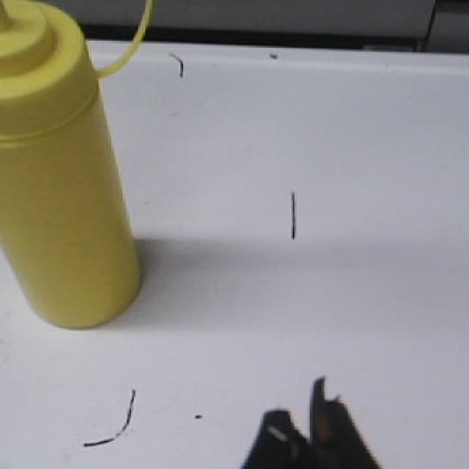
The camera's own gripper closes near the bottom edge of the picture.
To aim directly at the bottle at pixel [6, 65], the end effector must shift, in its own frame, up.
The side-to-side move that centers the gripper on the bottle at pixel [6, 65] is 106 millimetres left.
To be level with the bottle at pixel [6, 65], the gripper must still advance 159 millimetres.
